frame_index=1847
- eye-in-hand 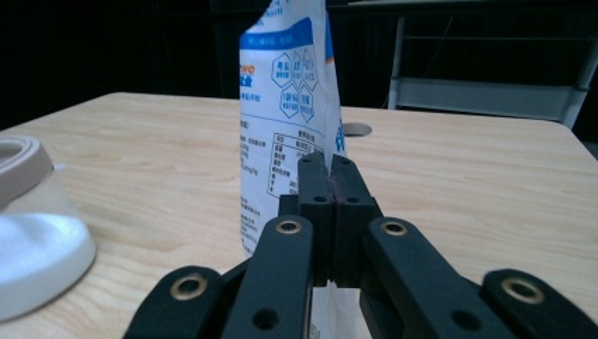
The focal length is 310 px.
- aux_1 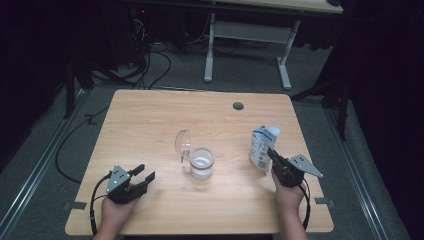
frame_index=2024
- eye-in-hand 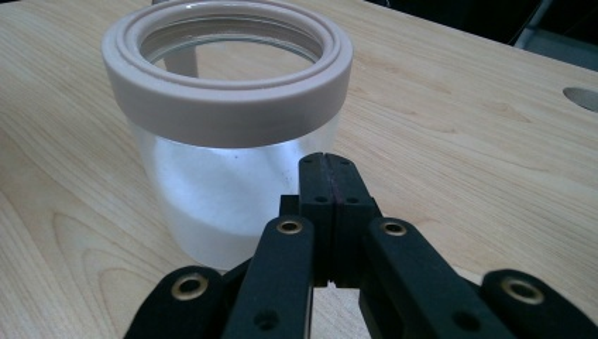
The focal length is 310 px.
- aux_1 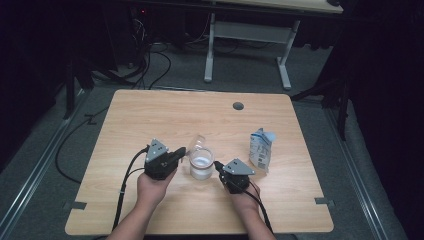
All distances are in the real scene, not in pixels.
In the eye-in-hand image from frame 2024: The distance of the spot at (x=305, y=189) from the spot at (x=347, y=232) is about 0.6 in.
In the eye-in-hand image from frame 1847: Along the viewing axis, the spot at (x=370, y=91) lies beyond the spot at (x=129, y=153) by 49.1 in.
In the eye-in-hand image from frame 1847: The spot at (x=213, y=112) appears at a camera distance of 19.9 in.
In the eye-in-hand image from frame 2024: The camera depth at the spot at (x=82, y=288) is 5.0 in.
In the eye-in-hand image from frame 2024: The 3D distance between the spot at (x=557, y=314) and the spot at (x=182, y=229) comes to 4.6 in.
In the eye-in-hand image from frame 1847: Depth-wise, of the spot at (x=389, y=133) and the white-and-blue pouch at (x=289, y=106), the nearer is the white-and-blue pouch at (x=289, y=106).
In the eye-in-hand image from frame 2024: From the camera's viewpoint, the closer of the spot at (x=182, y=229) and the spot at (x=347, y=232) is the spot at (x=347, y=232).
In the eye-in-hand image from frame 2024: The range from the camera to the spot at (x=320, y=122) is 3.7 in.
